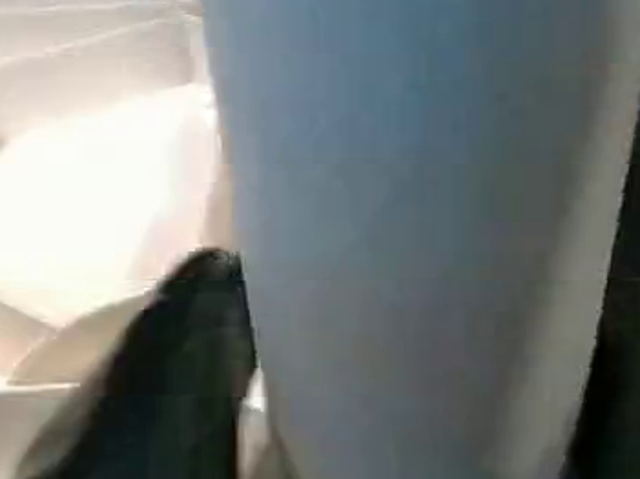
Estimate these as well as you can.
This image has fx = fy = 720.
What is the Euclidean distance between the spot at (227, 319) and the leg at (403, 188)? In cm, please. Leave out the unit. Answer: 3.1
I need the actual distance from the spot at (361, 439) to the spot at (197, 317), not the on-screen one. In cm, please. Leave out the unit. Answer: 2.0
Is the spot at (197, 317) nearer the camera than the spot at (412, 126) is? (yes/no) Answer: No
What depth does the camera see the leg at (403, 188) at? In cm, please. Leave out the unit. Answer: 5.2
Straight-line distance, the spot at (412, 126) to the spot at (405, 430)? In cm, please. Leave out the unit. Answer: 3.1
